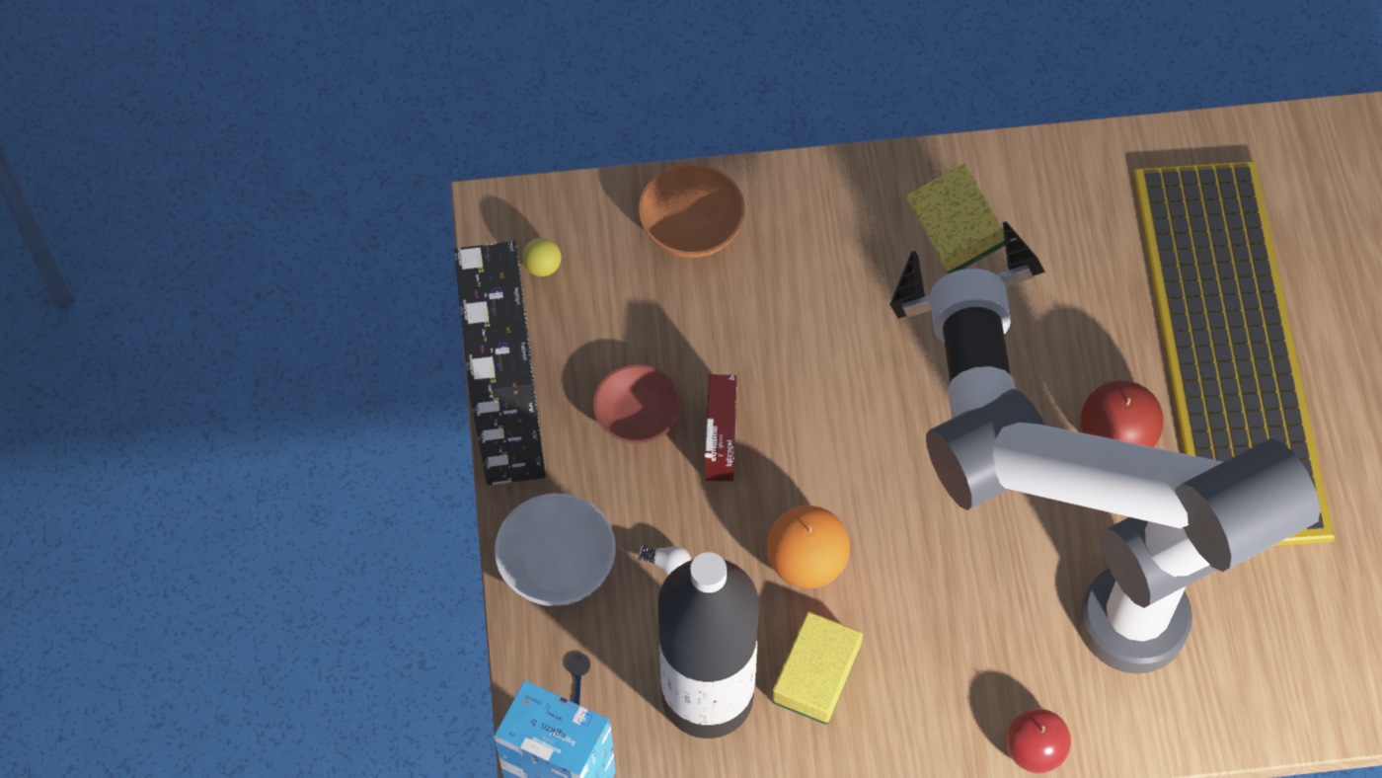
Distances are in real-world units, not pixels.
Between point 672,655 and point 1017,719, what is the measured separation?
0.35 m

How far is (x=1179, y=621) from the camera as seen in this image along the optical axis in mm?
2323

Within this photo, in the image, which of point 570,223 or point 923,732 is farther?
point 570,223

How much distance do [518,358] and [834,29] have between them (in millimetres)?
1618

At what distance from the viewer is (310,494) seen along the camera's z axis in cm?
339.5

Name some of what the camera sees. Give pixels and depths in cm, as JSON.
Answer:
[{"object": "bottle", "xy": [708, 646], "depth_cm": 209.9}, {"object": "box", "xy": [721, 427], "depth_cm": 238.5}]

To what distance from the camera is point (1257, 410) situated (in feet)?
8.03

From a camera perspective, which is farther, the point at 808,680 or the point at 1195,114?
the point at 1195,114

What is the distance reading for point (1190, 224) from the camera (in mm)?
2543

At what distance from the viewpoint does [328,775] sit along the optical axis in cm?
321.2

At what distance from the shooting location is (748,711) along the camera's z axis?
7.577 ft

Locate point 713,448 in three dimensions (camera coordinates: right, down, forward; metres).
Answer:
(0.022, 0.058, 2.375)

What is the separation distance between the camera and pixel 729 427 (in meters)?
2.38

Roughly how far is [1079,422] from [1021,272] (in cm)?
25.6

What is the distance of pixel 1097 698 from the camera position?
7.630 feet

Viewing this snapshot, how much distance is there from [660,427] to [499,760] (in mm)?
406

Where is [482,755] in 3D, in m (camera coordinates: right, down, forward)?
(-0.275, 0.484, 3.223)

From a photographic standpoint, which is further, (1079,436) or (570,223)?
(570,223)
